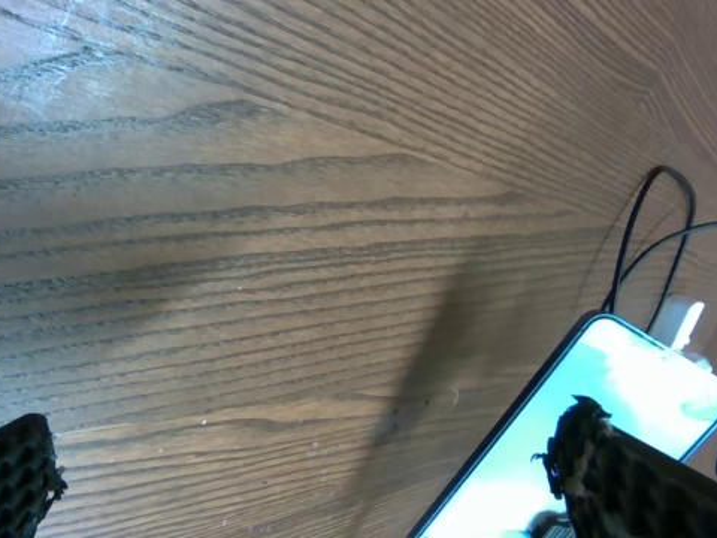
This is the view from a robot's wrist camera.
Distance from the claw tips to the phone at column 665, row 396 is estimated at 21.2cm.
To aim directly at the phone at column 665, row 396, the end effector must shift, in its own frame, down.
